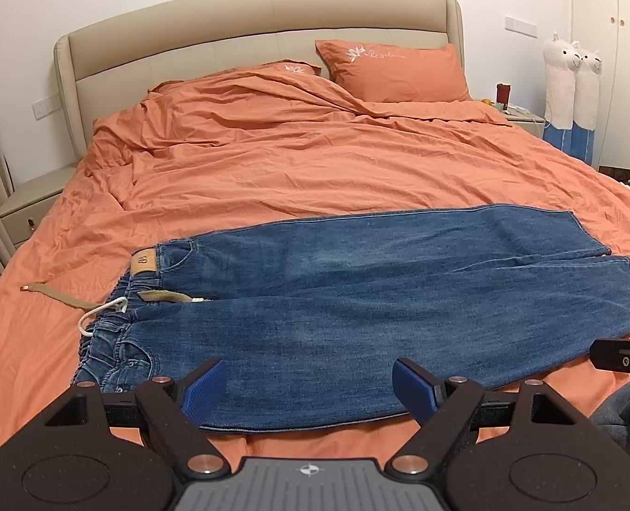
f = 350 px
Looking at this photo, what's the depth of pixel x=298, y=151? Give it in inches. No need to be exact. about 37 in
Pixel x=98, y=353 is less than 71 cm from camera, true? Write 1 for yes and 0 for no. 1
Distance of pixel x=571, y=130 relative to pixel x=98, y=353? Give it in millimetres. about 2361 mm
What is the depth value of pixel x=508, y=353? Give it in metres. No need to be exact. about 0.37 m
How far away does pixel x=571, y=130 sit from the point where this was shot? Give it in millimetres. about 1588 mm
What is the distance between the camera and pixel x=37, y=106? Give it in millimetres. about 1157 mm
